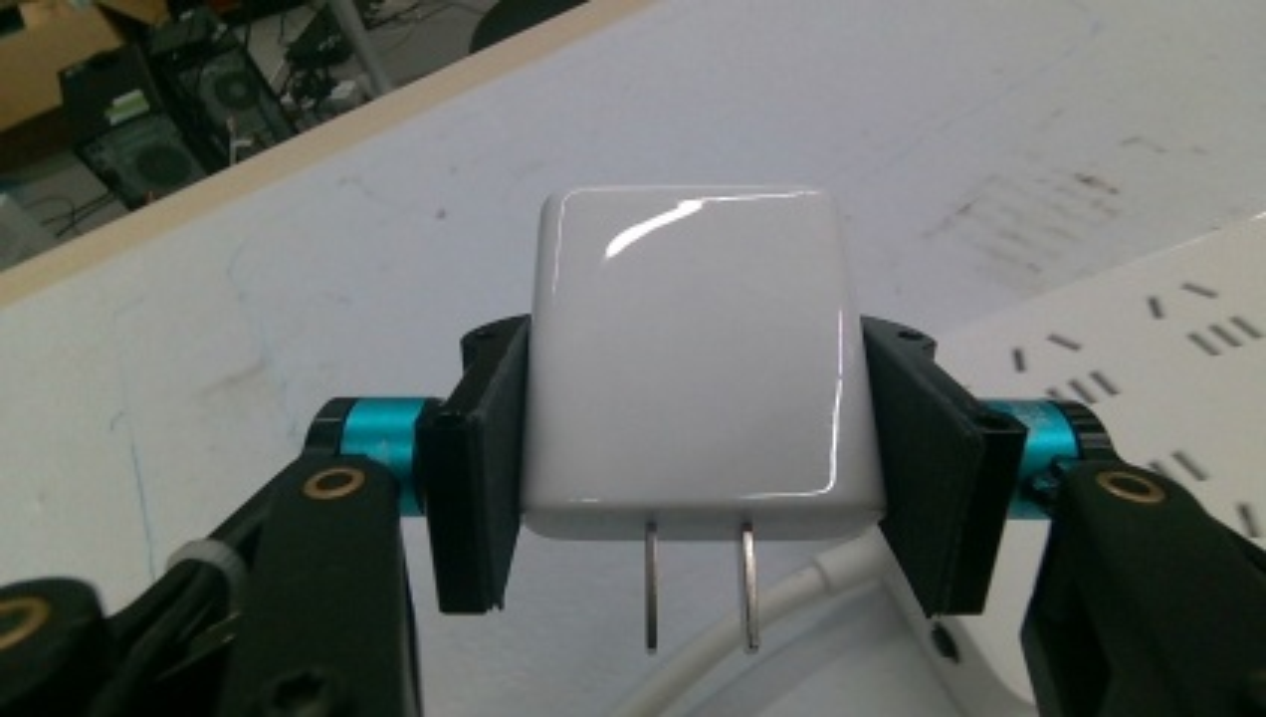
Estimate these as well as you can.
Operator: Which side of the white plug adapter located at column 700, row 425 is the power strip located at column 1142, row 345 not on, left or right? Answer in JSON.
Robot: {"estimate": "left"}
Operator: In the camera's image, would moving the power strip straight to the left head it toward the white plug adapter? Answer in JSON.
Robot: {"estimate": "yes"}
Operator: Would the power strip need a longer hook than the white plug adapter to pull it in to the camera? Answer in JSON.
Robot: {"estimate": "yes"}
